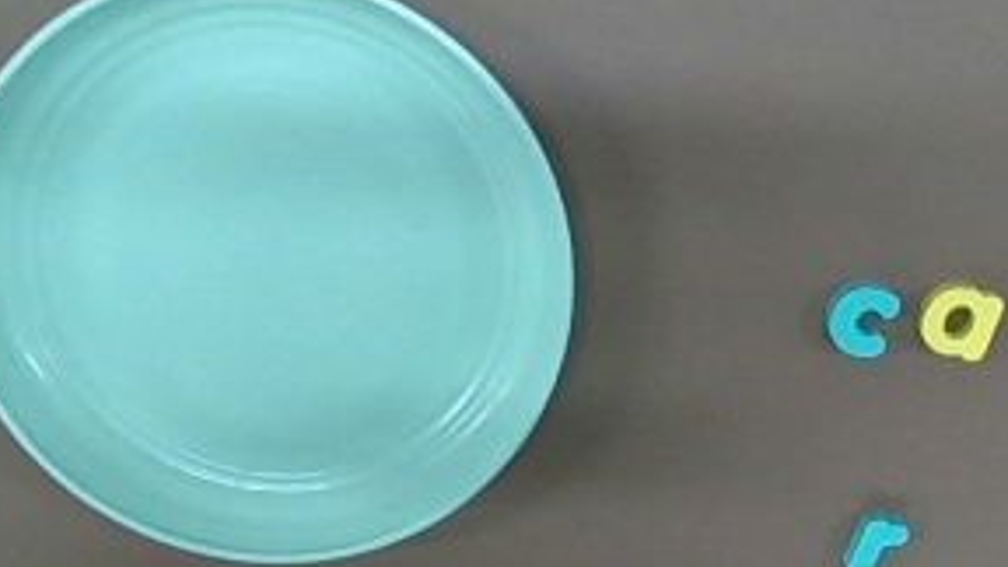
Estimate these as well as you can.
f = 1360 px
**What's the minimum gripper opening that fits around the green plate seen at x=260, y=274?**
19.6 cm

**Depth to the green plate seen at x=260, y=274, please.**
44.8 cm

